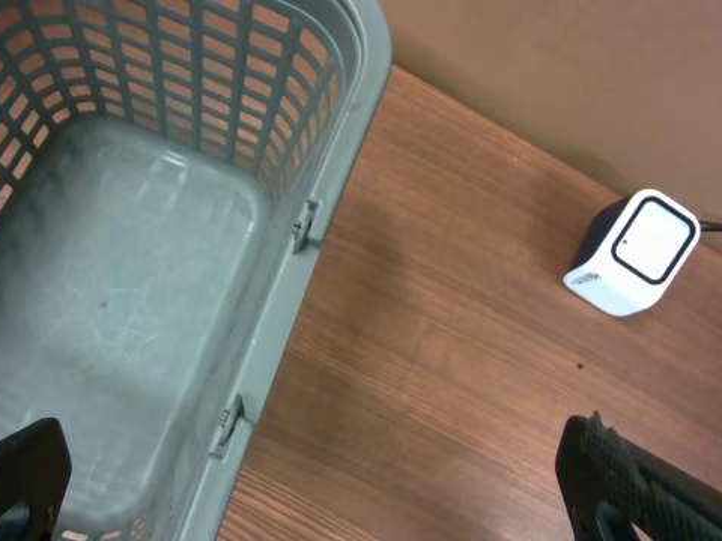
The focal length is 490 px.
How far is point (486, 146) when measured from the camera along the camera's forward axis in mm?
635

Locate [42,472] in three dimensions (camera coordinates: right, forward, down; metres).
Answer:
(-0.057, 0.082, 0.037)

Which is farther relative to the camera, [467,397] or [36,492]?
[467,397]

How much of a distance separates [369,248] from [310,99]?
23.0 cm

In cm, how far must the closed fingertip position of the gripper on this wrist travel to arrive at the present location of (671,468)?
5.9

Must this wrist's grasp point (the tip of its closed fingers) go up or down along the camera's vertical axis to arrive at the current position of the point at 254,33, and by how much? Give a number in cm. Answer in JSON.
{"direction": "up", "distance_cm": 20.3}

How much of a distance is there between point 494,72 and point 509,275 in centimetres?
24.1

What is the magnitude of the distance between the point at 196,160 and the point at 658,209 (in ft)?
1.673

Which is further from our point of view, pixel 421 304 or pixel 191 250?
pixel 421 304

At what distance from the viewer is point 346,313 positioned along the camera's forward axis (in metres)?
0.529

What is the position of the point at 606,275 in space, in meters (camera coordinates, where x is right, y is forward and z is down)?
(0.270, 0.563, 0.006)

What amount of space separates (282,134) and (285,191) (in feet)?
0.190

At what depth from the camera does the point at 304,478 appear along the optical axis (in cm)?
47.4

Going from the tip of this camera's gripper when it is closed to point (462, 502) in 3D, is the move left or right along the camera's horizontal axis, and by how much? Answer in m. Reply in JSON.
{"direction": "right", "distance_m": 0.113}

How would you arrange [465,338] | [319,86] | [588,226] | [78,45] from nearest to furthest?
[319,86] < [78,45] < [465,338] < [588,226]

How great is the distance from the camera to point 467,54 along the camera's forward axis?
1.920ft

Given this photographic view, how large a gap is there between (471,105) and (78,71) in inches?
18.10

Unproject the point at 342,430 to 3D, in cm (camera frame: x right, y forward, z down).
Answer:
(-2.0, 49.6, 16.3)

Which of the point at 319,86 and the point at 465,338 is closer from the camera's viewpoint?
the point at 319,86

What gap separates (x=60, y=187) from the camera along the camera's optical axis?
472 mm

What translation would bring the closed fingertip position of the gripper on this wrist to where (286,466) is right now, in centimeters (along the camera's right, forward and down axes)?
(-6.4, 37.8, 15.8)

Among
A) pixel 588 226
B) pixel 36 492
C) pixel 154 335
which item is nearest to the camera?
pixel 36 492

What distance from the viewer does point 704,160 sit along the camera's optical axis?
58.2 centimetres

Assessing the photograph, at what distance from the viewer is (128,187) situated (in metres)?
0.491

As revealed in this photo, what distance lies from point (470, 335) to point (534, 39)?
1.069 ft

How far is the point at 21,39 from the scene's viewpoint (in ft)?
1.236

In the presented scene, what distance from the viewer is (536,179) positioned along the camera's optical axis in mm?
642
